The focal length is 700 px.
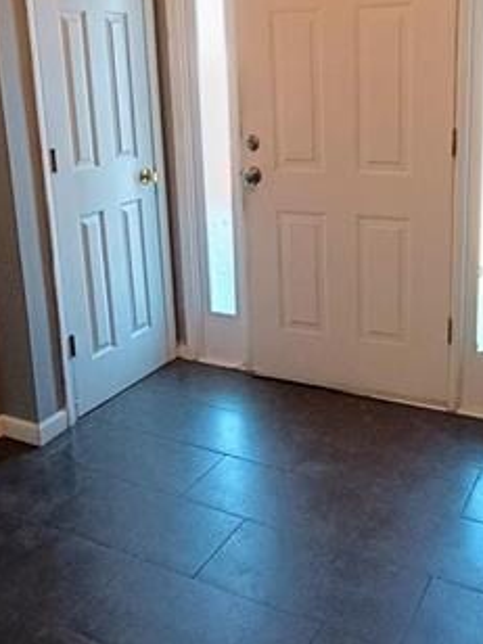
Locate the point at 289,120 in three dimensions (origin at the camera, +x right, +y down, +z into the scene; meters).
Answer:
(0.20, -0.84, 2.77)

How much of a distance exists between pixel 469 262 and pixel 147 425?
1.41 meters

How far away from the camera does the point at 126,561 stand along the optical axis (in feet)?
7.08

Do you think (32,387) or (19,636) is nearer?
(19,636)

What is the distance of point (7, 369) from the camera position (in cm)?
276

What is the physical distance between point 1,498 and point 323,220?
5.10 ft

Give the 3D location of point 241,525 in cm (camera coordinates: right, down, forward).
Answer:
(1, 60, 227)

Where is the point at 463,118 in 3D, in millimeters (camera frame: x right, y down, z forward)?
(809, -752, 2442)

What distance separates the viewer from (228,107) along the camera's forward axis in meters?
2.91

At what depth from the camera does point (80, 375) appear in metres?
2.91

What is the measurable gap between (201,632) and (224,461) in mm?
775

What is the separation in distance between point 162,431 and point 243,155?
46.1 inches

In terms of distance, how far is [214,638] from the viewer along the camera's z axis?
6.12 feet

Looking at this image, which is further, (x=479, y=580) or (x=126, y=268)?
(x=126, y=268)

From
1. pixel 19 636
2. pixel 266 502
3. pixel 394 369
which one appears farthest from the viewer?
pixel 394 369

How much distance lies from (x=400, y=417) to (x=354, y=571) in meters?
0.91

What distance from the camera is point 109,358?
10.0 ft

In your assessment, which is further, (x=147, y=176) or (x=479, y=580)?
(x=147, y=176)

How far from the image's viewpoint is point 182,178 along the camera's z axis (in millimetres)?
3144

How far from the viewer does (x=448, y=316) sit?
273cm

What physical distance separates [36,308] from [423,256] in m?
1.48

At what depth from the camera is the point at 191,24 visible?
286 centimetres

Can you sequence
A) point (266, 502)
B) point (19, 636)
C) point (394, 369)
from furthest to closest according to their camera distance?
point (394, 369) > point (266, 502) > point (19, 636)
